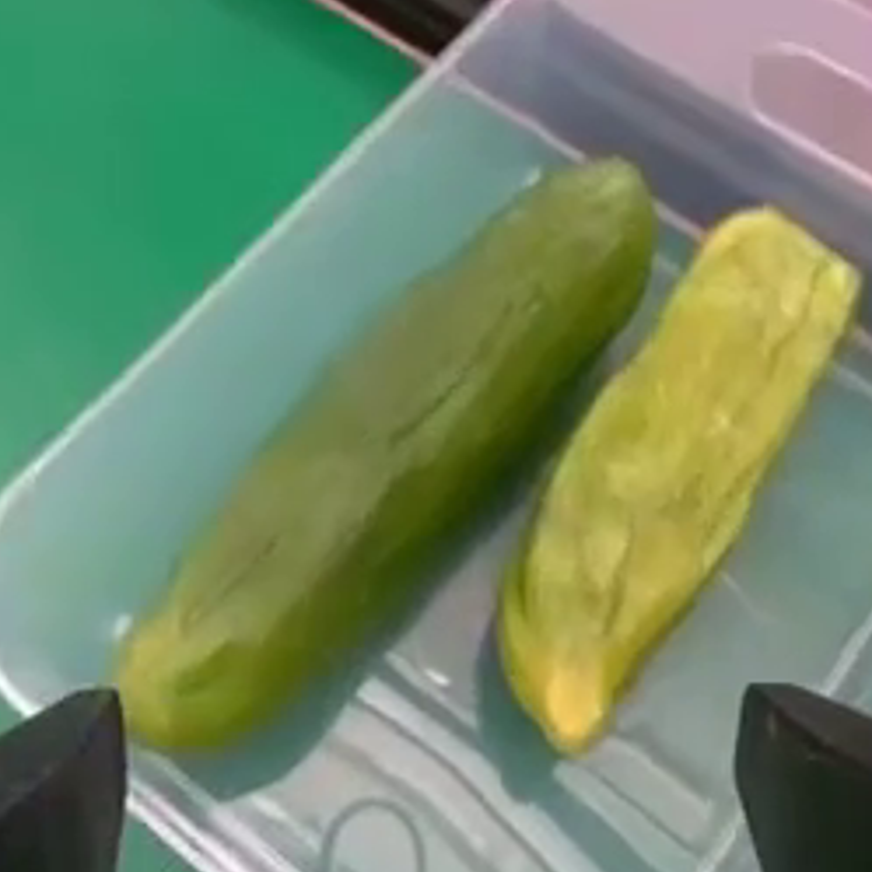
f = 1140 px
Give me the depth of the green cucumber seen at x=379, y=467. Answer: 0.221 m
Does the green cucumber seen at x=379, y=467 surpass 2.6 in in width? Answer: nope
